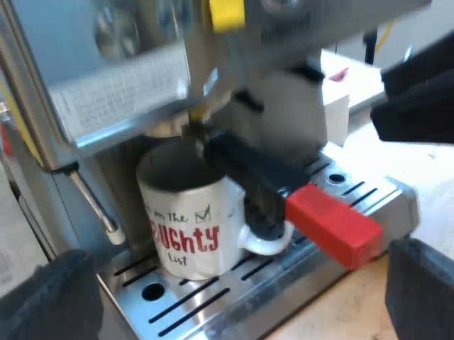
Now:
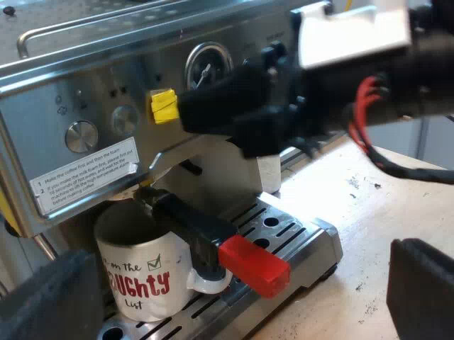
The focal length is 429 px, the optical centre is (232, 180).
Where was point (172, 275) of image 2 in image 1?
[221, 231]
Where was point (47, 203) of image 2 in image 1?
[75, 128]
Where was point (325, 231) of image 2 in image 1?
[404, 194]
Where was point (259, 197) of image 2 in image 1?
[322, 151]
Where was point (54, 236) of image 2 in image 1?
[91, 176]
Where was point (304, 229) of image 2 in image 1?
[376, 189]
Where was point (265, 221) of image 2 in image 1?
[329, 177]
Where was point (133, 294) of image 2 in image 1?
[178, 248]
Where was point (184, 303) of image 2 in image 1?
[233, 263]
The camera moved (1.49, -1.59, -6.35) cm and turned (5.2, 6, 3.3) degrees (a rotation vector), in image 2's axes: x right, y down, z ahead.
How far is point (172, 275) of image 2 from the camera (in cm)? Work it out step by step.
In image 1: (221, 231)
Lens distortion: small
Corrected for the turn = (221, 231) rotated by (-5.2, -6, -3.3) degrees = (179, 273)
Disparity in x = 179 - 172 = 7 px, too small to triangulate
Depth by eye ≈ 39.3 cm
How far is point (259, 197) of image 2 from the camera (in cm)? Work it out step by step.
In image 1: (322, 151)
Lens distortion: small
Corrected for the turn = (322, 151) rotated by (-5.2, -6, -3.3) degrees = (275, 186)
Disparity in x = 275 - 259 = 16 px
Pixels from centre = 275 - 232 = 43 px
Depth = (focal length × move right - pixels from centre × move ahead) / disparity = (429 × 1.49 - 43 × (-6.35)) / 16 = (639.21 - (-273.05)) / 16 = 912.26 / 16 = 57.0 cm
